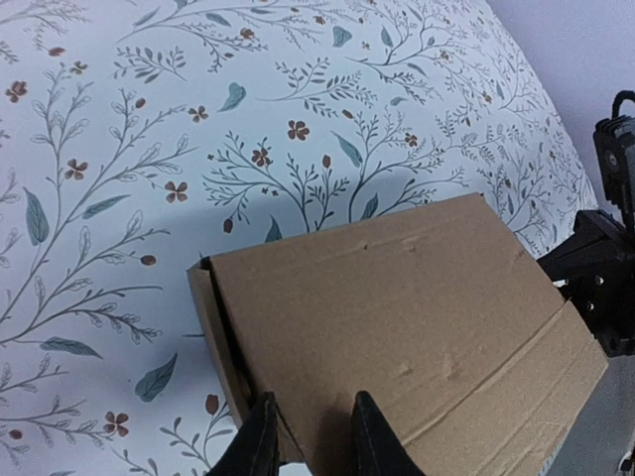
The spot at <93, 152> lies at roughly 16.4 cm from the camera.
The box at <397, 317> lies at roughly 12.4 cm from the camera.
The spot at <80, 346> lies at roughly 13.9 cm from the camera.
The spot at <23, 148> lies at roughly 14.4 cm from the camera.
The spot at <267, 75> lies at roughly 22.6 cm from the camera.
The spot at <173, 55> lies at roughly 19.8 cm from the camera.
